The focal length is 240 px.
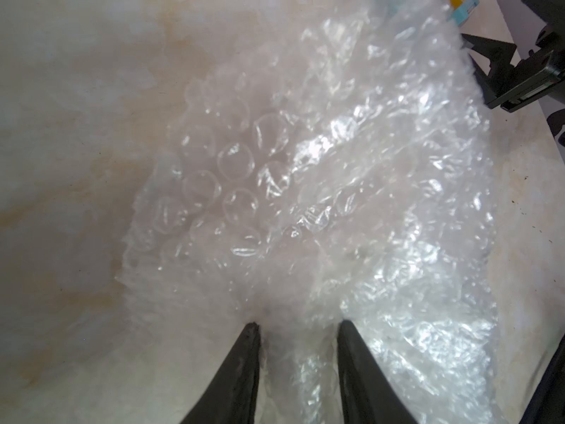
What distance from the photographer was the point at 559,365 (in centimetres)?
27.5

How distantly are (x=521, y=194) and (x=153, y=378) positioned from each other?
448 mm

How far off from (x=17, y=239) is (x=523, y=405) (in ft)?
1.498

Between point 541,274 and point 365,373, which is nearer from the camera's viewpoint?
point 365,373

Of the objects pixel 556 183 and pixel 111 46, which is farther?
pixel 556 183

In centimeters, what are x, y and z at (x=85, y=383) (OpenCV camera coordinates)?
(-10.1, 8.2, 13.0)

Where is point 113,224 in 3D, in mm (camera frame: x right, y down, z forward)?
(-96, 7, 141)

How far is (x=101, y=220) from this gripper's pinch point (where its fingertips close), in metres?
0.124

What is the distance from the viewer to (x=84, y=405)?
12.9cm

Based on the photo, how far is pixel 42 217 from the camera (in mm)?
131

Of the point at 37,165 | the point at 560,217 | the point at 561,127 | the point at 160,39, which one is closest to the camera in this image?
the point at 37,165

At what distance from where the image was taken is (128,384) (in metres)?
0.136

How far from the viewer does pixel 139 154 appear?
0.489 feet

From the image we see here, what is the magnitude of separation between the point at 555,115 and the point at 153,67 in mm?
641

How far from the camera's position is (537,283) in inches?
11.37

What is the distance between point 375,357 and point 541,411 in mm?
299

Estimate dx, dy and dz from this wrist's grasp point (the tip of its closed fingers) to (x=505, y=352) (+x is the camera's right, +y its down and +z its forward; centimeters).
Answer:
(24.2, 9.8, 15.5)

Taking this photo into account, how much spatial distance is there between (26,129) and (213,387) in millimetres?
160

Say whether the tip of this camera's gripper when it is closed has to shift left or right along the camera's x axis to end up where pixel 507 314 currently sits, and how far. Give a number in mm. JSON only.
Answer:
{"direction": "right", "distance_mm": 254}

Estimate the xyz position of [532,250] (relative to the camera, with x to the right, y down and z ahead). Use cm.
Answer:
(33.2, 4.8, 29.5)

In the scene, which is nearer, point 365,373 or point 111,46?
point 365,373

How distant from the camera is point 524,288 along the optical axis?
0.278m

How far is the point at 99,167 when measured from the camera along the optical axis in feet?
0.466

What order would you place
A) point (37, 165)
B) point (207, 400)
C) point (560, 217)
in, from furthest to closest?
1. point (560, 217)
2. point (37, 165)
3. point (207, 400)

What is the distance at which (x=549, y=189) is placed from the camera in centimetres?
33.6

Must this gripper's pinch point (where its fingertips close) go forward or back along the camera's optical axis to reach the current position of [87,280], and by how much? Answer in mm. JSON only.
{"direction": "forward", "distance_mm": 38}

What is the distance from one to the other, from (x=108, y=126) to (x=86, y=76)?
30 mm
